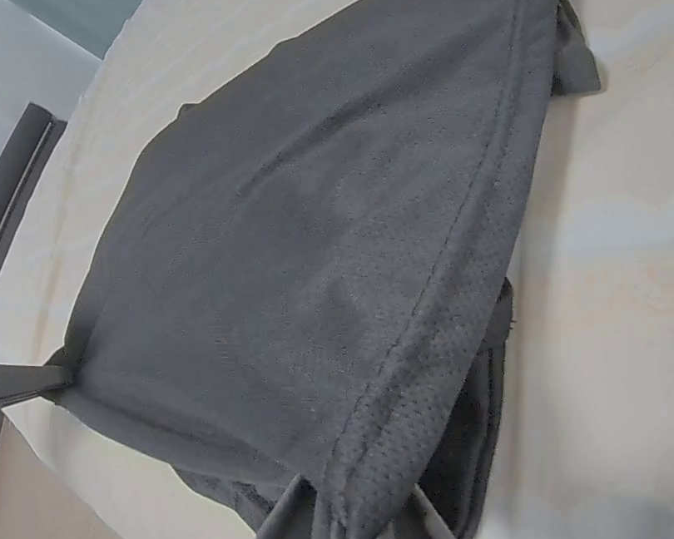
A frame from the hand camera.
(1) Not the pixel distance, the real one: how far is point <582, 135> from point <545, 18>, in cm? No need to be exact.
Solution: approx. 4 centimetres
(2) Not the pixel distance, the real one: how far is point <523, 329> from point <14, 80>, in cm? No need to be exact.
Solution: approx. 275 centimetres
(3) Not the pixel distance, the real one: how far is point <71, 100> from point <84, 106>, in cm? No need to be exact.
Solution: approx. 171 centimetres
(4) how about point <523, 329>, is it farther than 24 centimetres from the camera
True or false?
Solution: false
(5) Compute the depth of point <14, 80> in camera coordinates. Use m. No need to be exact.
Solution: approx. 1.89 metres
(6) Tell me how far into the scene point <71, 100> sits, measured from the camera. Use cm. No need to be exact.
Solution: approx. 215 centimetres
